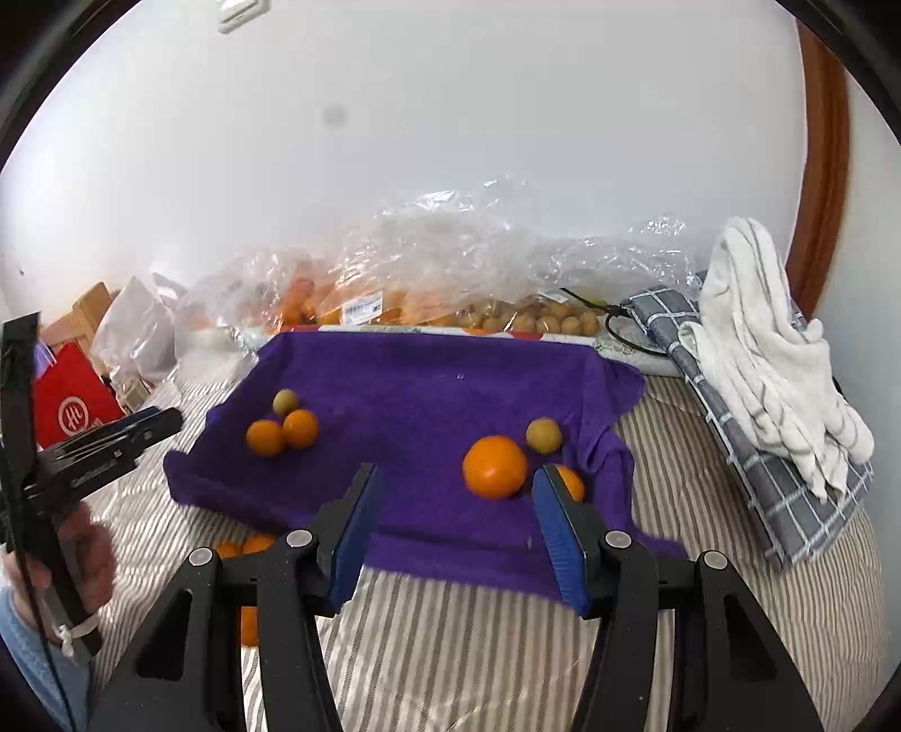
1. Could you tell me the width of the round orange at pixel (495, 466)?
4.2 cm.
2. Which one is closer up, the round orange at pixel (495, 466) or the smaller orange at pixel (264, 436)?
The round orange.
